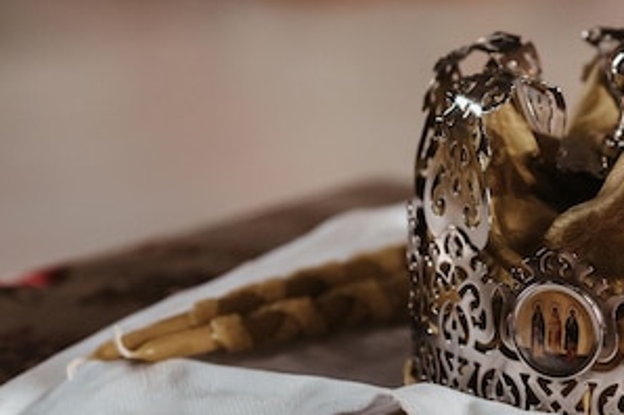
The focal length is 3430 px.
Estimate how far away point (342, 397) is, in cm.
130.0
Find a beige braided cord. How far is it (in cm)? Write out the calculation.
Location: (277, 313)
Edges: (93, 355), (407, 279)
Size in pixels = sqrt((407 - 93)^2 + (355 - 279)^2) = 323 px
True size ≈ 13.8 cm
Distance = focal length * true size / size in pixels = 3430 * 13.8 / 323 = 146.5 cm
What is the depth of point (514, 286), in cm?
133.0
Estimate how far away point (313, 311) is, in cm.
146.4
